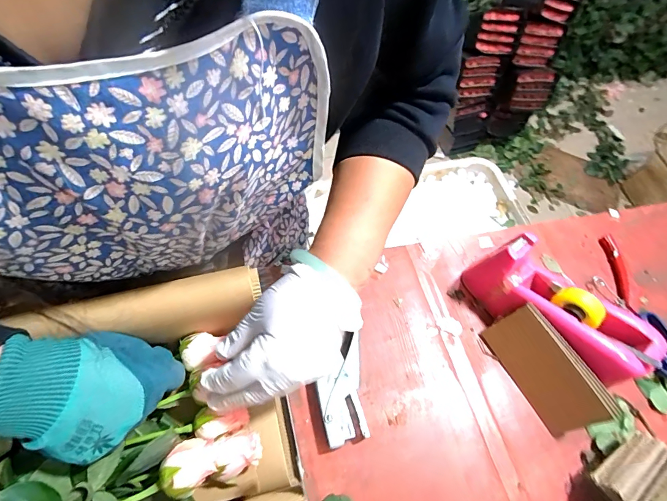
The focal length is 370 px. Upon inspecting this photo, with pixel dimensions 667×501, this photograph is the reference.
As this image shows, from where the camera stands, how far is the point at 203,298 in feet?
1.071

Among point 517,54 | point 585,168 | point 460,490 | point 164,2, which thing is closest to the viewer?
point 164,2

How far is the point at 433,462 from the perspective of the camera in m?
0.430

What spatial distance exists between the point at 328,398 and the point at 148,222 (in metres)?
0.295

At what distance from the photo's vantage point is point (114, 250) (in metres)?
0.273

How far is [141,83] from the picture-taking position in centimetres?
16.7

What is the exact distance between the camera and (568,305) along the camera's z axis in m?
0.450

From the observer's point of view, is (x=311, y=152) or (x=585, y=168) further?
(x=585, y=168)

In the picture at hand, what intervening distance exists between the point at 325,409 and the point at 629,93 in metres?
2.411

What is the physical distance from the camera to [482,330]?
1.677ft

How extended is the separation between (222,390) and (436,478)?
0.282 metres

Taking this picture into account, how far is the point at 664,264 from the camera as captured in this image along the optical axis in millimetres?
594

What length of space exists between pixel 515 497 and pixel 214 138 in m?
0.482

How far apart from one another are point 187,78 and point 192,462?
280 millimetres

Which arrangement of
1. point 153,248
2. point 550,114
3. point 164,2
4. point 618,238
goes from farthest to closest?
point 550,114 → point 618,238 → point 153,248 → point 164,2

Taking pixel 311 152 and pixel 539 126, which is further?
pixel 539 126

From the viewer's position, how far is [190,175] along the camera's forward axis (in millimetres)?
210

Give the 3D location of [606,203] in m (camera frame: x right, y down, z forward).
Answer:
(1.116, -0.193, 1.611)

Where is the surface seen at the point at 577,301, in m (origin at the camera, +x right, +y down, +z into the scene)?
(0.275, 0.058, 0.443)

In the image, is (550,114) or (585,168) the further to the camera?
(550,114)

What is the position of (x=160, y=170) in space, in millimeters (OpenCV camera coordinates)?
(-96, -44, 201)

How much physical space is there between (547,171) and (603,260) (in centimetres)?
128.1

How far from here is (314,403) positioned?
44.9 cm
